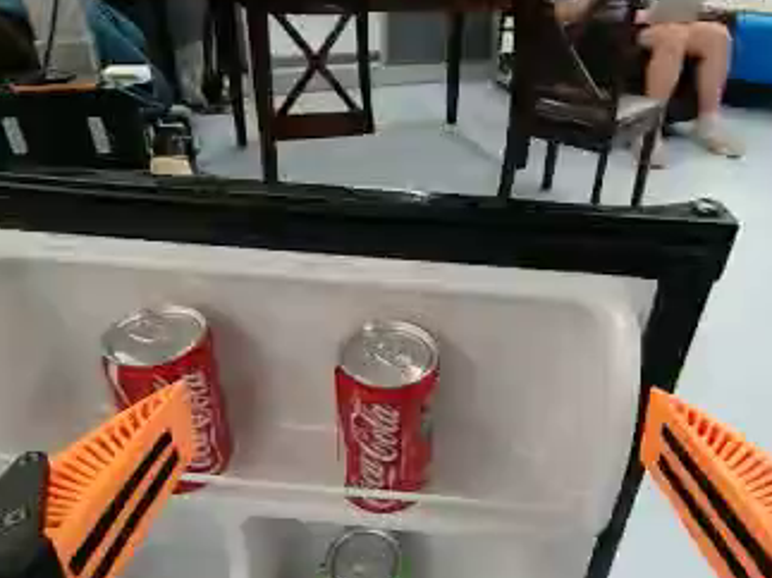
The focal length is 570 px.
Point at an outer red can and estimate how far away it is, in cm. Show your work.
Position in the image: (386, 423)
Edge pixels: (338, 416), (426, 416)
Span in pixels = 426 − 338 = 88 px
Physical span ≈ 4.6 cm
Distance from the camera = focal length × physical span / span in pixels = 570 × 4.6 / 88 = 29.8 cm
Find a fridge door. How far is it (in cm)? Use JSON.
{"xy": [333, 218], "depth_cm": 29.4}
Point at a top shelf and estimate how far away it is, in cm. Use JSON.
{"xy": [507, 514], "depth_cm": 31.2}
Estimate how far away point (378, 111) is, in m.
3.342
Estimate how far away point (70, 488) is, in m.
0.129
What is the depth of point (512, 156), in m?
1.991
